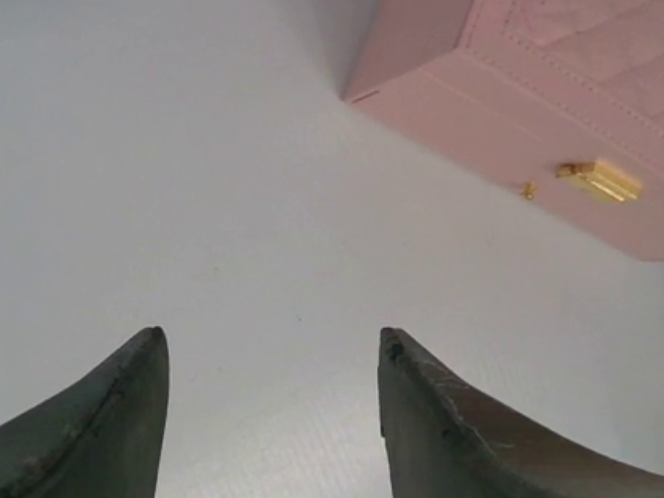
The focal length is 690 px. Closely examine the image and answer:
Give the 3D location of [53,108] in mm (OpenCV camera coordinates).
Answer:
(-128, -64, 305)

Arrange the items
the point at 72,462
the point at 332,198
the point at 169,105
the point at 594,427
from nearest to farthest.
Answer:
1. the point at 72,462
2. the point at 169,105
3. the point at 332,198
4. the point at 594,427

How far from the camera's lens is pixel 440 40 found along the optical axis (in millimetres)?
285

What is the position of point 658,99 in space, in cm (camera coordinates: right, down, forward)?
(14.3, -6.6, 31.4)

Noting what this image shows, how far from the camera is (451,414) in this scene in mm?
94

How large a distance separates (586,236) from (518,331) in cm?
7.7

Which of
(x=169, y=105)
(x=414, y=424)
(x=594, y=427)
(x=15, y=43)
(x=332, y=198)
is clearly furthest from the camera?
(x=594, y=427)

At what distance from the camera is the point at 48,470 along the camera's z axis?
0.072 meters

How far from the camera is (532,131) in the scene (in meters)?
0.317

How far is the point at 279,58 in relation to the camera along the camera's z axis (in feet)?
1.150

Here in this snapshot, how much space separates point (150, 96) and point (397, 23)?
125mm

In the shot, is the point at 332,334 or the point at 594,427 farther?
the point at 594,427

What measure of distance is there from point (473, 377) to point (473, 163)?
0.405 ft

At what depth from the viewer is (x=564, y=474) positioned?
7.1 cm

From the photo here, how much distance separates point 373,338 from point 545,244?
127 millimetres

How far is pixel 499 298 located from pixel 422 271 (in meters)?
0.055

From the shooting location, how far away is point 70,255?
1.012ft

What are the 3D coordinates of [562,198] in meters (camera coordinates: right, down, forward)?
(0.127, -0.028, 0.389)

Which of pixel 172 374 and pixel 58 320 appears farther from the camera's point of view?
pixel 172 374

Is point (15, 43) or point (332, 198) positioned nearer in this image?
point (15, 43)

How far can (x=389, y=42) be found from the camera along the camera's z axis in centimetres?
33.7

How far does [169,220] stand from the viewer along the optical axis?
1.076 ft

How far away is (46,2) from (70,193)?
0.087 m
